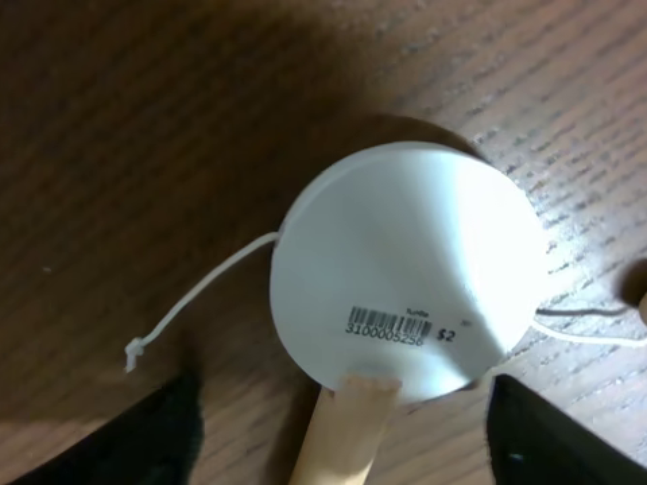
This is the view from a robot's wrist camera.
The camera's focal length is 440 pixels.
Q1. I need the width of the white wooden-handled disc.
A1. Just about 4.7 centimetres.

